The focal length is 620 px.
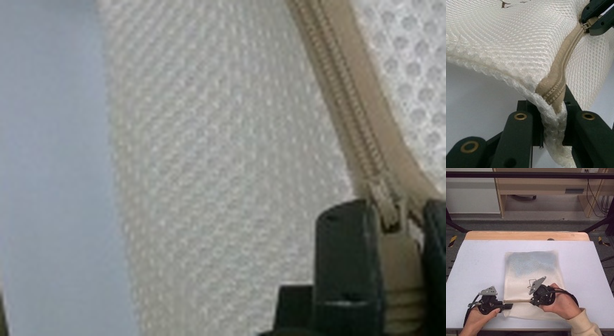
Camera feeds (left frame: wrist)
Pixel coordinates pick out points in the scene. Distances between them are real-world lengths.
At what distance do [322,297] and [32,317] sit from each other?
0.476 feet

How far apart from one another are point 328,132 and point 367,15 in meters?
0.022

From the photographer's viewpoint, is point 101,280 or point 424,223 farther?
point 101,280

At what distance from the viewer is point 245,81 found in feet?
0.453

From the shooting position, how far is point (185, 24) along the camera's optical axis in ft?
0.517

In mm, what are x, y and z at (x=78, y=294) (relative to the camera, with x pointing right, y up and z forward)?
(-42, -38, 194)

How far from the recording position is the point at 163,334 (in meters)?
0.140

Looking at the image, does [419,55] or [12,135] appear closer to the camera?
[419,55]

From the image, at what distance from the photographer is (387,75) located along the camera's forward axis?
9.7cm

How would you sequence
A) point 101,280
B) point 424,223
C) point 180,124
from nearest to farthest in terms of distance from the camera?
point 424,223 < point 180,124 < point 101,280

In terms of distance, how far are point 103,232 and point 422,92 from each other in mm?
122

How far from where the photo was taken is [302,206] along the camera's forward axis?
119 mm

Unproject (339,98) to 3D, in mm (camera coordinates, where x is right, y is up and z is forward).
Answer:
(19, 11, 101)

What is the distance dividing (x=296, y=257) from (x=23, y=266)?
0.110 metres

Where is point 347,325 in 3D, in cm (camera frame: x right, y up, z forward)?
(1.5, -1.9, 7.2)

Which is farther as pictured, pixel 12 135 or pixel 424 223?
pixel 12 135

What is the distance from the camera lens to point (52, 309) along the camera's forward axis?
0.196m

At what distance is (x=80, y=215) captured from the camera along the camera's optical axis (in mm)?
195

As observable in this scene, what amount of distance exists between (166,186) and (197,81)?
0.026 m

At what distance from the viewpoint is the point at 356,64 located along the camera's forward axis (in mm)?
98

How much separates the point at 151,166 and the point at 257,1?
45 mm

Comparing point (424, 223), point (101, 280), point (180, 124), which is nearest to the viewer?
point (424, 223)

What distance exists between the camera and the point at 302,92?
0.119 meters
